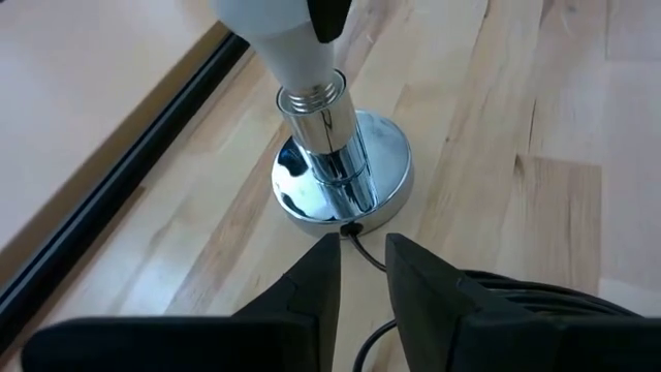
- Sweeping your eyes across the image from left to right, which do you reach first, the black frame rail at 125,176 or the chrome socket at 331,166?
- The black frame rail.
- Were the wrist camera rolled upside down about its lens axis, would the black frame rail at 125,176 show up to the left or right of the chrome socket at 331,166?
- Right.
